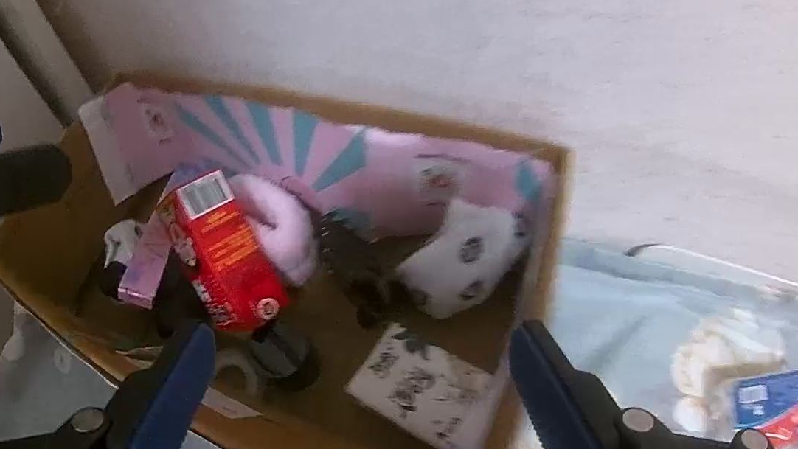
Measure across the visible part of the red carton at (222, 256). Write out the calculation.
Actual size ≈ 8.5 cm
Edges: (183, 185), (260, 325)
Apparent size = √((260 - 183)² + (325 - 185)²) = 160 px
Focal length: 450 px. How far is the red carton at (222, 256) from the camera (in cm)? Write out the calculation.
Depth = focal length · actual size / apparent size = 450 · 8.5 / 160 = 23.9 cm
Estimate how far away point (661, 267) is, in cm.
22.3
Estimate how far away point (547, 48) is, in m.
0.17
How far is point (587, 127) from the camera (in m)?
0.18
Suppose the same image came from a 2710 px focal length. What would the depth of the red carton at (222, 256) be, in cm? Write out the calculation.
Depth = focal length · actual size / apparent size = 2710 · 8.5 / 160 = 144.0 cm
